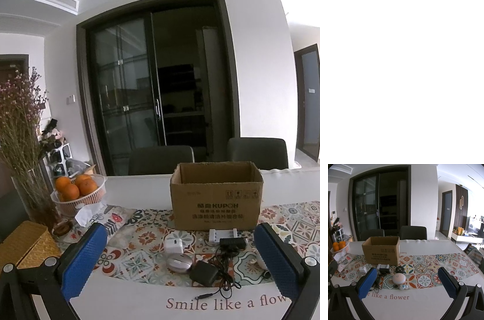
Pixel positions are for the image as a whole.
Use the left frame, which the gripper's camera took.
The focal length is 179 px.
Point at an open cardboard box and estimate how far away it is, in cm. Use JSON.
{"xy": [216, 197], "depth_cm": 42.2}
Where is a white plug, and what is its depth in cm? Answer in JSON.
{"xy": [174, 245], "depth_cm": 39.0}
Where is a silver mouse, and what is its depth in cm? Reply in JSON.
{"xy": [180, 263], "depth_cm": 35.5}
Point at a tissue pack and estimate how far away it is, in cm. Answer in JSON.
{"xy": [101, 217], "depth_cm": 47.5}
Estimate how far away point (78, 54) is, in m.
1.361
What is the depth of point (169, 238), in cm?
46.9
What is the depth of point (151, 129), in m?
1.751
